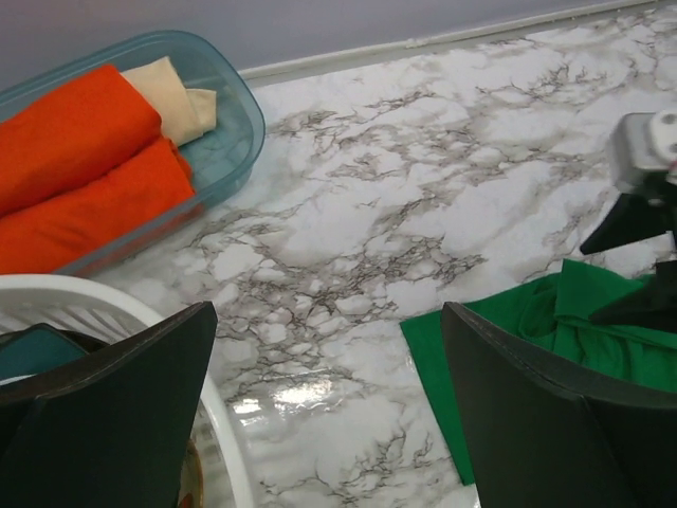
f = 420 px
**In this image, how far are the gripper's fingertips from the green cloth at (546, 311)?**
about 37.0cm

